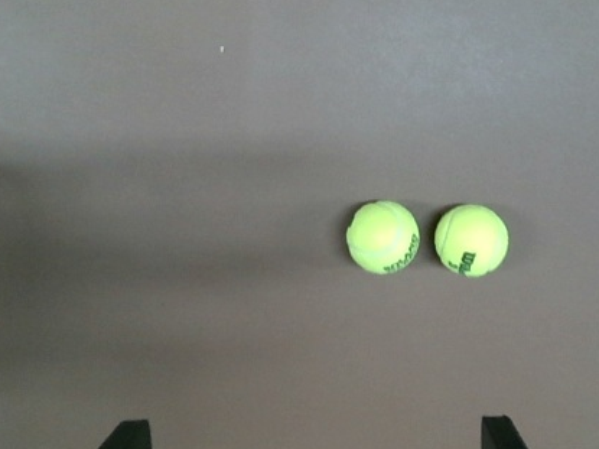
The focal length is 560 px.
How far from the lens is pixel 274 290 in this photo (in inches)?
22.55

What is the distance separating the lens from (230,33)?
518 millimetres

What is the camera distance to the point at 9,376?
0.622 meters

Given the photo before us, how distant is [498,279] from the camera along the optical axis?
549 millimetres

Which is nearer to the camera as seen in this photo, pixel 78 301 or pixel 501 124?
pixel 501 124

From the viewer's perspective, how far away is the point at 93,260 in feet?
1.910

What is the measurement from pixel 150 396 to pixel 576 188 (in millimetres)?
490

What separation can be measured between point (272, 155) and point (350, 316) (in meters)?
0.182

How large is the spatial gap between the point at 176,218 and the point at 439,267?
0.265m

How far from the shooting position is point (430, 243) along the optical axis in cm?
54.7

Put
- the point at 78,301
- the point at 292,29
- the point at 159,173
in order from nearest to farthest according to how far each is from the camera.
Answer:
the point at 292,29 < the point at 159,173 < the point at 78,301

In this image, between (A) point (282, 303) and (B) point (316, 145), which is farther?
(A) point (282, 303)

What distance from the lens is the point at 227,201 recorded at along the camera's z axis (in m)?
0.555

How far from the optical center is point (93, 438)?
0.632m

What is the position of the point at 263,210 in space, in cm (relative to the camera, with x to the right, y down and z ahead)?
(-3.4, -1.4, 55.4)

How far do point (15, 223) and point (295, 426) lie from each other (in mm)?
354

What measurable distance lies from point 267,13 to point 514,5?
0.224 metres

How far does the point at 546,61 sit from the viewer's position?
497 mm

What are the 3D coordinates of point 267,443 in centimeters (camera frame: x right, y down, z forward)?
(-3.4, 24.0, 61.6)

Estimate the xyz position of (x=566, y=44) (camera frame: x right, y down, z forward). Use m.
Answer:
(0.246, -0.167, 0.491)

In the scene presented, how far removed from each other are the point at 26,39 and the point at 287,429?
0.465 metres

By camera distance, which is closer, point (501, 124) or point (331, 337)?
point (501, 124)

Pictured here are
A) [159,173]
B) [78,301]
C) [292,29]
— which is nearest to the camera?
[292,29]
